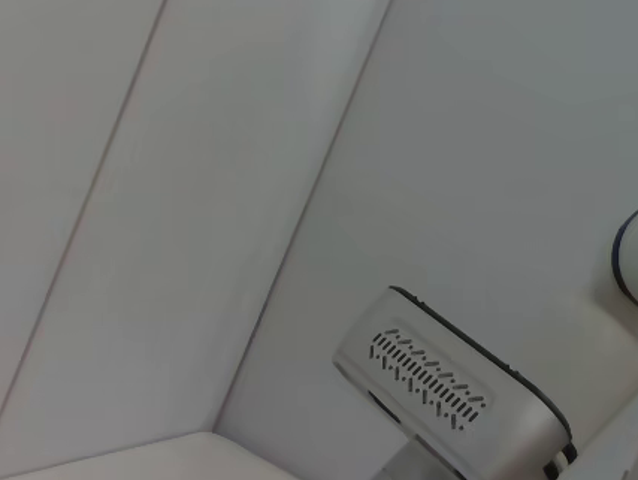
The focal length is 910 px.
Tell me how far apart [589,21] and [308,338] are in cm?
41.5

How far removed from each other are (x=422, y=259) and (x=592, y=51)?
25.4cm

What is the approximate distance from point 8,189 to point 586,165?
0.56 m

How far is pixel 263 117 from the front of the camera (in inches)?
31.37

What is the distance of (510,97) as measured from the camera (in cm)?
90.1

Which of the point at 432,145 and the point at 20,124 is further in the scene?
the point at 432,145

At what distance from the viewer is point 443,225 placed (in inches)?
36.07

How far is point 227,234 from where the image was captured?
825mm

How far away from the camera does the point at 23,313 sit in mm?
599

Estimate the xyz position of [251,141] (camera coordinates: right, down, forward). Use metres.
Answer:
(-0.059, -0.087, 0.795)

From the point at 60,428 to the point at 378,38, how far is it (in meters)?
0.51

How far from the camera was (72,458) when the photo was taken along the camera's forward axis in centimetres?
73.7

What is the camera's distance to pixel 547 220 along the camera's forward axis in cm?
88.6

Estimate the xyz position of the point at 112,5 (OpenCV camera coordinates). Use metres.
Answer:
(-0.127, -0.144, 0.557)

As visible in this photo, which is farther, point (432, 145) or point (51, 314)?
point (432, 145)

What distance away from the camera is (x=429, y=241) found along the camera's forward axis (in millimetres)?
919

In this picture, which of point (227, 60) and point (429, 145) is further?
point (429, 145)

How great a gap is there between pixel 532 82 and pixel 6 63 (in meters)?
0.55

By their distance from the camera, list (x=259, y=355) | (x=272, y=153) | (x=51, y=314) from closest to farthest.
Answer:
1. (x=51, y=314)
2. (x=272, y=153)
3. (x=259, y=355)

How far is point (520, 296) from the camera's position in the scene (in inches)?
35.09

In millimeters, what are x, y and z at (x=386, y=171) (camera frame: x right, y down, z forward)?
(69, -71, 936)

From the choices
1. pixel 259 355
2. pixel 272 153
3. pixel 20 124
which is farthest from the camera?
pixel 259 355

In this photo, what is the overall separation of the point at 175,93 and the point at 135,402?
0.29 m
